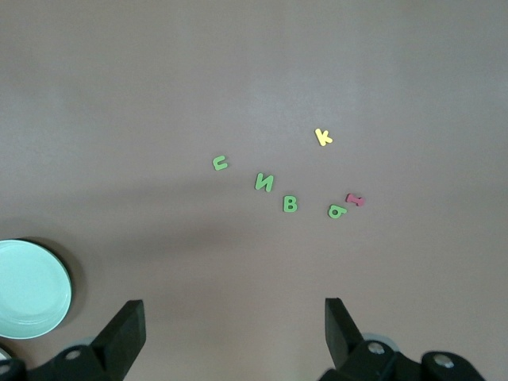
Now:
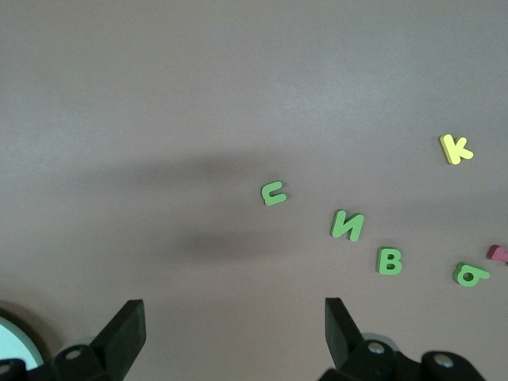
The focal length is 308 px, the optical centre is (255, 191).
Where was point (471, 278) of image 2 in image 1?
[337, 213]
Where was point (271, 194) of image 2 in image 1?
[218, 163]
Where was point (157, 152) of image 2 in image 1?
[149, 138]
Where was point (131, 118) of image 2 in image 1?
[133, 117]
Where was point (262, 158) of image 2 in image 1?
[213, 141]
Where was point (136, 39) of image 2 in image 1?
[137, 69]
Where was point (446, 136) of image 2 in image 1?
[317, 130]
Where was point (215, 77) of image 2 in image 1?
[185, 93]
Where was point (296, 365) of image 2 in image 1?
[236, 273]
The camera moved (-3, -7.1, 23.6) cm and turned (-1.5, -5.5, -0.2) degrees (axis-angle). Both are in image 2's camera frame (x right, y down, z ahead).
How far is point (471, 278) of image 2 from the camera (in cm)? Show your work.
Match in image 1: (337, 213)
Lens distortion: small
Without the rotation = (337, 213) rotated by (1.5, 5.5, 0.2) degrees = (369, 206)
Shift in x = 369 - 471 = -102 px
Pixels from centre = 369 - 255 = 114 px
Depth = (focal length × move right - pixels from centre × move ahead) / shift = (308 × (-3) - 114 × 23.6) / (-102) = (-924 - 2690.4) / (-102) = -3614.4 / (-102) = 35.4 cm
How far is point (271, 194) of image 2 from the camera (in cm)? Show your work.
Match in image 1: (218, 163)
Lens distortion: small
Without the rotation = (218, 163) rotated by (1.5, 5.5, 0.2) degrees = (248, 155)
Shift in y = 155 - 194 = -39 px
Pixels from centre = 155 - 191 = -36 px
Depth = (focal length × move down - pixels from centre × move ahead) / shift = (308 × (-7.1) - (-36) × 23.6) / (-39) = (-2186.8 - (-849.6)) / (-39) = -1337.2 / (-39) = 34.3 cm
